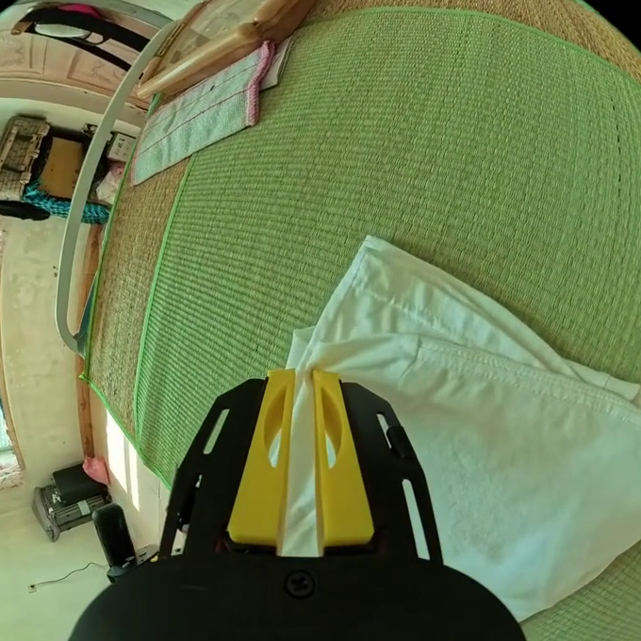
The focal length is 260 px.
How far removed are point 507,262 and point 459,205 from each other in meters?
0.05

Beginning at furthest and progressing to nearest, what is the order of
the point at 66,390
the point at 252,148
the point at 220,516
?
the point at 66,390, the point at 252,148, the point at 220,516

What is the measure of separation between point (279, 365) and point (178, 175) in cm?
35.2

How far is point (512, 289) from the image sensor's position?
0.522 feet

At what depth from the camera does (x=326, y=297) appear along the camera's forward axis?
8.91 inches

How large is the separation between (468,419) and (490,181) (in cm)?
17.7

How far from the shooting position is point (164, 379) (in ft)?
1.14

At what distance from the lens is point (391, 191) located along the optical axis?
20.5 centimetres

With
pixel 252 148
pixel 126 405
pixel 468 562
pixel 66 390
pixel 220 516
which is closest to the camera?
pixel 220 516

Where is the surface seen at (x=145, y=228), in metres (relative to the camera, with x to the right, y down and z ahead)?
(-0.301, -0.178, 0.405)

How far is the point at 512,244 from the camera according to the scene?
6.33 inches

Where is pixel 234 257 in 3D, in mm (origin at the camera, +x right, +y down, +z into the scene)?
(-93, -71, 284)

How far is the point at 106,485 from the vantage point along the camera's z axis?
2.11 metres

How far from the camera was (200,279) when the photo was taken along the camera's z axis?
31.2cm

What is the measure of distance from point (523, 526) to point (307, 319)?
0.25 meters

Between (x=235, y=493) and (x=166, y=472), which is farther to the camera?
(x=166, y=472)

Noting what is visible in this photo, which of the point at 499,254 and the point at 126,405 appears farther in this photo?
the point at 126,405

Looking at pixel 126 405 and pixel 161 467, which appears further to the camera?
pixel 126 405

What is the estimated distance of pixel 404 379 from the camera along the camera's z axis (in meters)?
0.18

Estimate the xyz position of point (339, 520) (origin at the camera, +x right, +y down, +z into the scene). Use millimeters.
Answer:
(6, 49, 54)

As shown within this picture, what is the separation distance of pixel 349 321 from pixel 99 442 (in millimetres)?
3438

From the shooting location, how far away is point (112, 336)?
0.46 m

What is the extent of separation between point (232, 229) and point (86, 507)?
3736mm
